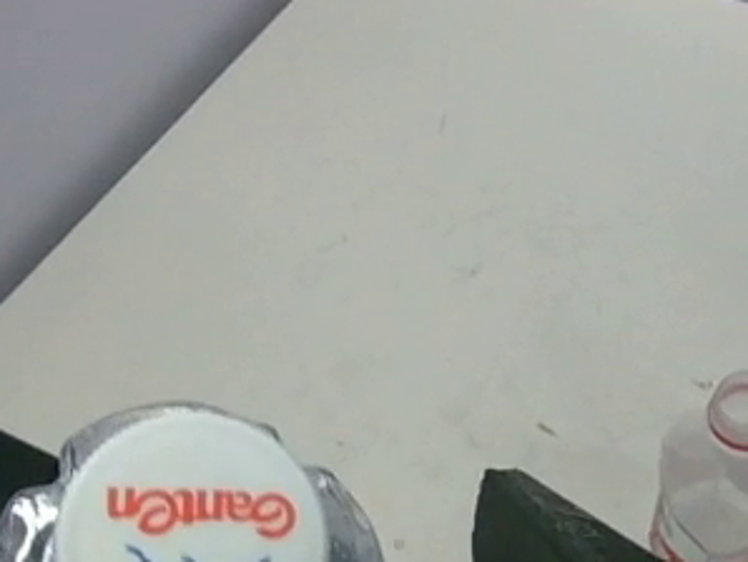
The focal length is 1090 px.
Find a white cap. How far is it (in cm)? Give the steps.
Pixel: (189, 528)
Edge pixels: (53, 554), (327, 554)
Apparent size = 327 - 53 = 274 px
Physical size ≈ 3.7 cm
Distance from the camera = focal length × physical size / apparent size = 1090 × 3.7 / 274 = 14.7 cm
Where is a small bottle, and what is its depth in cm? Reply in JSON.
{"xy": [729, 450], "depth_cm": 45.1}
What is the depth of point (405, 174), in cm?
77.5
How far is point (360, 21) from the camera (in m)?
0.867
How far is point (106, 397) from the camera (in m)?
0.750
